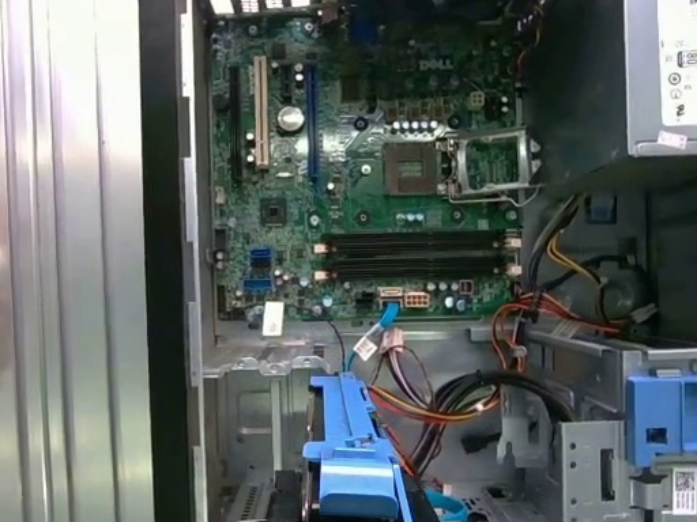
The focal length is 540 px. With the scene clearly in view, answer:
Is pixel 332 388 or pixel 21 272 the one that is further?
pixel 21 272

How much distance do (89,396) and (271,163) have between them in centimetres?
24.9

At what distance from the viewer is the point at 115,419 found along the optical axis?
1.439ft

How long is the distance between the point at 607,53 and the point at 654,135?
0.186ft

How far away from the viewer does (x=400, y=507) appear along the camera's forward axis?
0.400 ft

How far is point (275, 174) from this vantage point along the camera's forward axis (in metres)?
0.431

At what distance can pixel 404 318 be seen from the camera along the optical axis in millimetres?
440

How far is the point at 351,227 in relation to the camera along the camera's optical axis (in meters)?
0.433

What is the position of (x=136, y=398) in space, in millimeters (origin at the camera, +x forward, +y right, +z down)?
(440, -179, 117)

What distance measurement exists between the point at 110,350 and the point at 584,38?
0.418 metres

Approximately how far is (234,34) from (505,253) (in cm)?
27.8

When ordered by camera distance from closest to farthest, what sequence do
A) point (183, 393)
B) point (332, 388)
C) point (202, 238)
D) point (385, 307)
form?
1. point (332, 388)
2. point (183, 393)
3. point (202, 238)
4. point (385, 307)

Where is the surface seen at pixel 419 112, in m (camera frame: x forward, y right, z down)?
(0.438, 0.056, -0.118)

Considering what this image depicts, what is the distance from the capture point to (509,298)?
0.435 m

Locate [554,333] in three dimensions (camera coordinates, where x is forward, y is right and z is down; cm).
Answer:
(39.8, 15.0, 5.3)

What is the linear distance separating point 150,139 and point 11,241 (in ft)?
0.833

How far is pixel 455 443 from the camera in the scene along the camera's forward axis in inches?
17.53

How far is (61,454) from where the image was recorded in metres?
0.434

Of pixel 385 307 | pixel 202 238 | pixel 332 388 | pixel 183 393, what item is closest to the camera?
pixel 332 388

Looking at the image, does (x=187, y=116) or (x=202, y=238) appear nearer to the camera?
(x=187, y=116)

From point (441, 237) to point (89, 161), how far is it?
30.0 centimetres

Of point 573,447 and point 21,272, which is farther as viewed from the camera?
point 21,272

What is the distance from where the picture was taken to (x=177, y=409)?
0.269 meters
